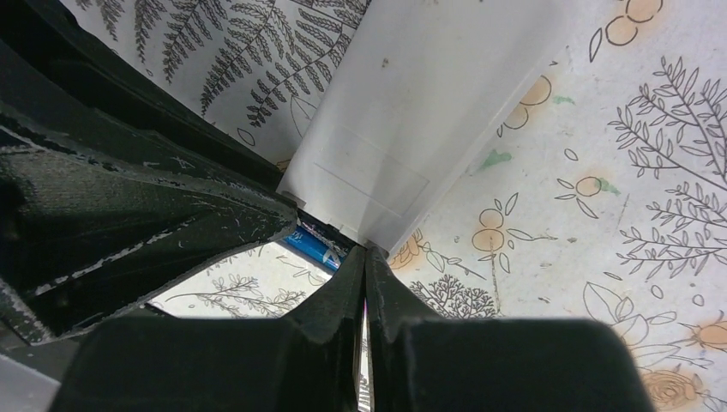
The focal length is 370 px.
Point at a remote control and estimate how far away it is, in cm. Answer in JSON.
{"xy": [403, 112], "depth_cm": 11.8}
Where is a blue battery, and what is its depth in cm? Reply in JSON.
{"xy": [310, 243], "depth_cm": 15.4}
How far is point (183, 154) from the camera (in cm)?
10.2
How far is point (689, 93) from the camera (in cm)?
11.6
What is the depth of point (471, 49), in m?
0.107
